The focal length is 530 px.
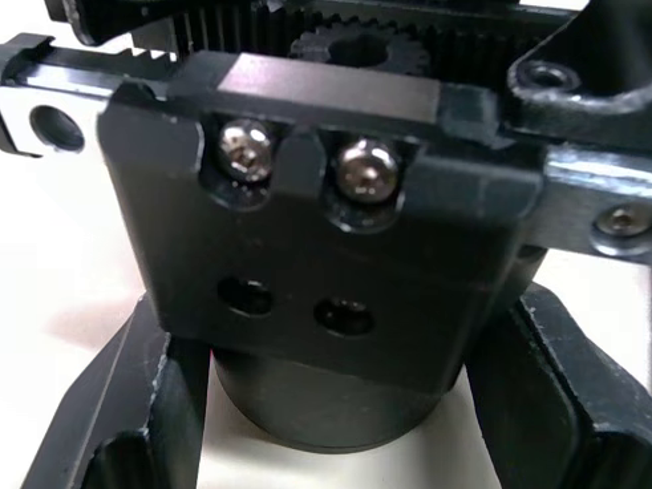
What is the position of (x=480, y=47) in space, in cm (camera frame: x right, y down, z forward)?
(1.8, -2.4, 6.3)

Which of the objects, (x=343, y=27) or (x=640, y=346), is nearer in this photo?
(x=343, y=27)

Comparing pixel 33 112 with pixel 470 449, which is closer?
pixel 33 112

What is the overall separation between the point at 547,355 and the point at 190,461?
0.158 feet

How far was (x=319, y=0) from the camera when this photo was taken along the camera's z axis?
6.5 centimetres

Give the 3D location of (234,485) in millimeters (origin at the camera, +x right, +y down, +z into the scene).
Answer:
(-15, 40, 85)

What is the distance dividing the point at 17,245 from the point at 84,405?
7.2 centimetres

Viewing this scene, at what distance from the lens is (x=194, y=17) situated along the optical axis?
6.4 cm

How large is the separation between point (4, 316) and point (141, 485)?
0.063 meters

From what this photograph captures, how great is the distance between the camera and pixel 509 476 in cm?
7.2

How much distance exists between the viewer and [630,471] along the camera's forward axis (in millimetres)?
58

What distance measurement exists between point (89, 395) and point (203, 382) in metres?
0.019

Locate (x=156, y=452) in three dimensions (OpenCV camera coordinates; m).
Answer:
(-0.019, 0.023, 0.058)

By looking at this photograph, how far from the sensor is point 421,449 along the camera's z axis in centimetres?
9.1

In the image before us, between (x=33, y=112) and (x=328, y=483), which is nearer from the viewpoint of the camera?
(x=33, y=112)

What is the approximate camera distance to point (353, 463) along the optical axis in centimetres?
8.9

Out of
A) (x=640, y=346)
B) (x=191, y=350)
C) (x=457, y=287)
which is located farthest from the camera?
(x=640, y=346)

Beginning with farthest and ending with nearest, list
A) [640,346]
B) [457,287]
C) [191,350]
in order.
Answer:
[640,346] > [191,350] > [457,287]

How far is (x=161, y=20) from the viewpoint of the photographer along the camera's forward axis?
0.063 m

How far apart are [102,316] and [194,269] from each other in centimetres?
5.9

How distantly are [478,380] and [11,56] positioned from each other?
76mm

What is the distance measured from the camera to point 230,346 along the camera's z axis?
6.1 cm

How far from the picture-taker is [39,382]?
9.3cm
